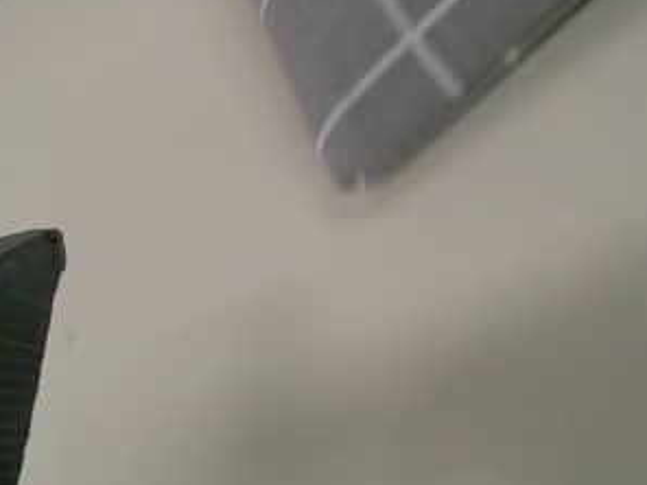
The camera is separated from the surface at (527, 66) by 0.13 metres.
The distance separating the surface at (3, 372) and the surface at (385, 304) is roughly 0.07 metres.
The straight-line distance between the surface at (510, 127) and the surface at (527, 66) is 0.01 metres.
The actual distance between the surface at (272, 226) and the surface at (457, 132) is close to 0.04 metres.
